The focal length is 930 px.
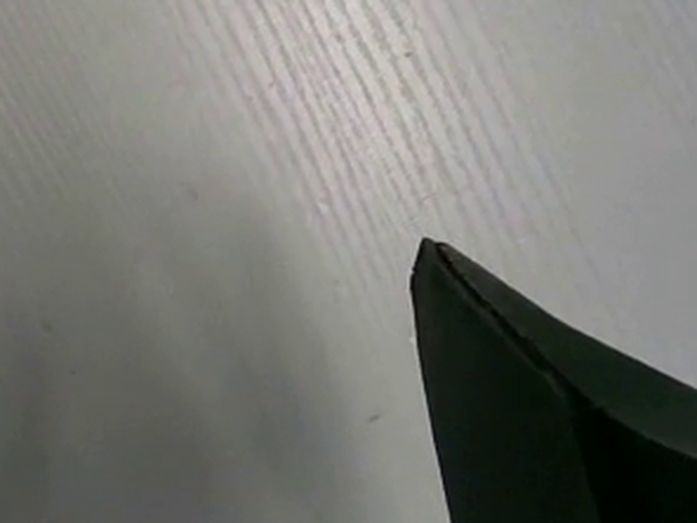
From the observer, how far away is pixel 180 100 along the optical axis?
23.8cm

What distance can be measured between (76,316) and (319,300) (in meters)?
0.065

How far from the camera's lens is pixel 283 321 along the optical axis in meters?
0.249

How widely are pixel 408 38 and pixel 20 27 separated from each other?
10.3 centimetres

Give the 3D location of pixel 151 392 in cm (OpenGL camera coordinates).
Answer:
(-5.3, -3.5, -24.6)

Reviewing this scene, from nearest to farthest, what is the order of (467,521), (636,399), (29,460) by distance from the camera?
(636,399) → (467,521) → (29,460)

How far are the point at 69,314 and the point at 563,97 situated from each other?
144 millimetres

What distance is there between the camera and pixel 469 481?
0.125 meters

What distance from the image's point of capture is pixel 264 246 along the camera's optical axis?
24.5cm

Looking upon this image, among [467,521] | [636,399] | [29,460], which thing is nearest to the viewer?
[636,399]

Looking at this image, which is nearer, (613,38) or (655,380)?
(655,380)

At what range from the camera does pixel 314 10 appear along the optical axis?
9.43 inches

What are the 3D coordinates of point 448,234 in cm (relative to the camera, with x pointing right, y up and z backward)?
(2.6, 0.8, -25.2)

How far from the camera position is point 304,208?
0.246m

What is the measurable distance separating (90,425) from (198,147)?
0.079 meters

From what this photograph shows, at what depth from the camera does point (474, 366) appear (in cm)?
12.2

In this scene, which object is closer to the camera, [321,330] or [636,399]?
[636,399]

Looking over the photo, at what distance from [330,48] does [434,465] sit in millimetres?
115

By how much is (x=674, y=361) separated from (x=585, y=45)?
0.291ft

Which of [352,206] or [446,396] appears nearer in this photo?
[446,396]

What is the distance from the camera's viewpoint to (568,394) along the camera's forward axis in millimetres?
93

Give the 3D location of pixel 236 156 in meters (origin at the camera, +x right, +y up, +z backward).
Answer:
(-0.030, 0.028, -0.241)

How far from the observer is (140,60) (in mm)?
235
